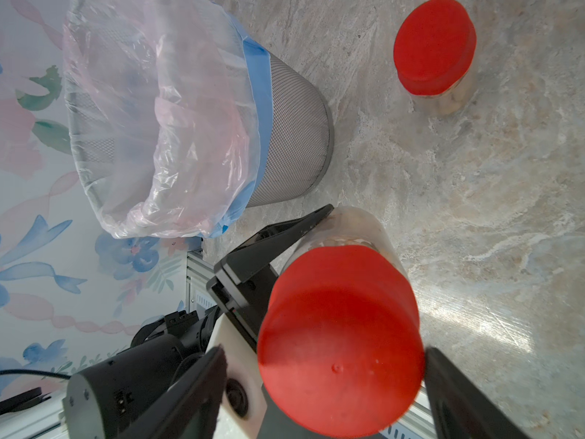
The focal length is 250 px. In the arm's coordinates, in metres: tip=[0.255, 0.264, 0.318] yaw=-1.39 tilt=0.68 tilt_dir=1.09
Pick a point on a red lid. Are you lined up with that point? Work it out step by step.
Red lid: pixel (341, 327)
Going straight down, the gripper lands at: (328, 360)
Error right in the picture ≈ 0.010 m
Error up in the picture ≈ 0.017 m
Picture right, in the arm's axes = (cos(yaw), sin(yaw)) = (cos(-1.39), sin(-1.39)) = (0.180, -0.984)
Picture up, in the arm's axes = (-sin(yaw), cos(yaw)) = (0.984, 0.180)
Move = error right * picture right + error up * picture up = 0.010 * (0.180, -0.984) + 0.017 * (0.984, 0.180) = (0.019, -0.007) m
New position = tip + move = (0.255, 0.264) + (0.019, -0.007) = (0.274, 0.257) m
Length of the move = sqrt(0.019^2 + (-0.007)^2) = 0.02025 m
Lined up (within 0.02 m)? 0.02025 >= 0.02, so no
